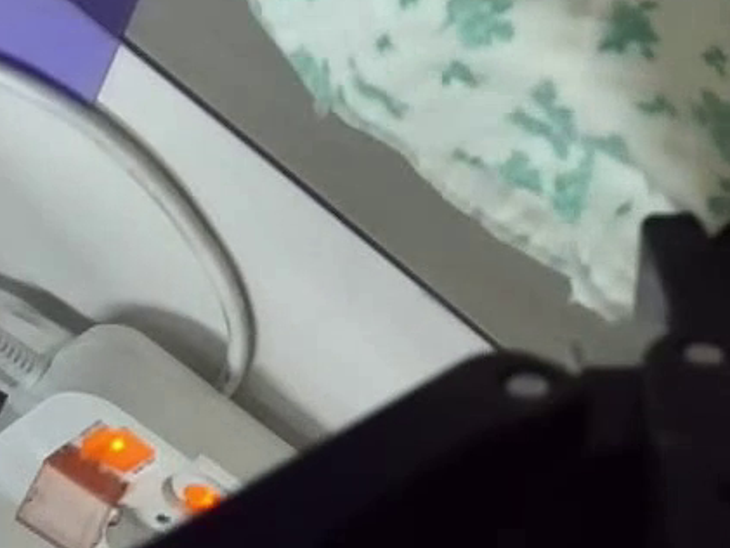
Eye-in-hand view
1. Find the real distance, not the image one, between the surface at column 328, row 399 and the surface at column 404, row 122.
34.3 centimetres
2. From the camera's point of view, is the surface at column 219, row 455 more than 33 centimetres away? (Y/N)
Y
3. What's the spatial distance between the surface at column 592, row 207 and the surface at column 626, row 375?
4.4 centimetres
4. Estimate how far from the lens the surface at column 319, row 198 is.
45.5 centimetres
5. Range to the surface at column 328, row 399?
52.0 centimetres
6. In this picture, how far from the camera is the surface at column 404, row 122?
18.5 centimetres
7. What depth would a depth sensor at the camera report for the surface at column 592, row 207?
17.3 centimetres
